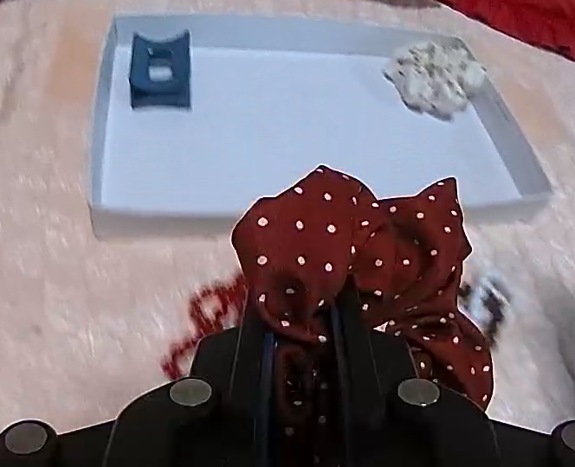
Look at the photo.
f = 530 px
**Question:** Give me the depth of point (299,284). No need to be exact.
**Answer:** approx. 0.11 m

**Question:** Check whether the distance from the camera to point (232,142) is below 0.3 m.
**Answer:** no

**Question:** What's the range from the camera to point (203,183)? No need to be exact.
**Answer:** approx. 0.36 m

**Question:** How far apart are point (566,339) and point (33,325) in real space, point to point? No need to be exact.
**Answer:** approx. 0.35 m

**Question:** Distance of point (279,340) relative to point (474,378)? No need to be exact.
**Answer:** approx. 0.06 m

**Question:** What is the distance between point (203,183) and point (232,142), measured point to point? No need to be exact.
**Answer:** approx. 0.05 m

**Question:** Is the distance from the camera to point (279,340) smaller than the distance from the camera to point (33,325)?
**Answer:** yes

